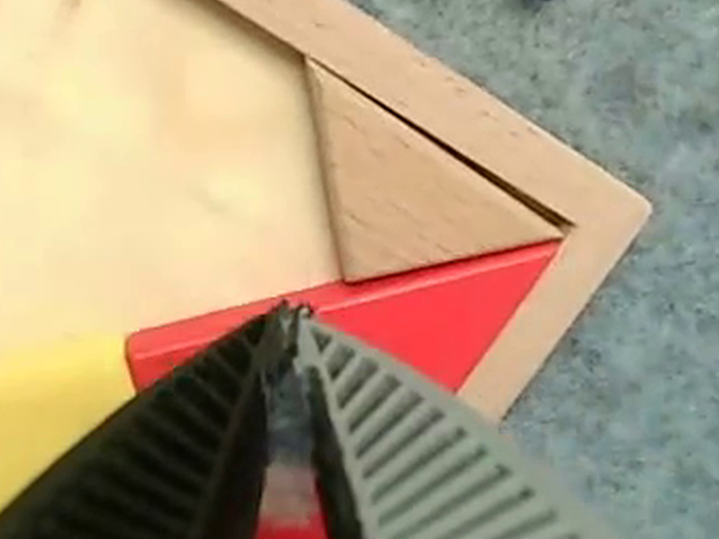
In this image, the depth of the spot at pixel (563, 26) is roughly 15 cm.
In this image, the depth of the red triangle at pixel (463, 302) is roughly 15 cm.
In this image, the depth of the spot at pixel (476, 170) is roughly 14 cm.
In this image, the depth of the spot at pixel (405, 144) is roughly 14 cm.
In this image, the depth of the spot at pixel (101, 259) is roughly 15 cm.
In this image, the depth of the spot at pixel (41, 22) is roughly 13 cm.
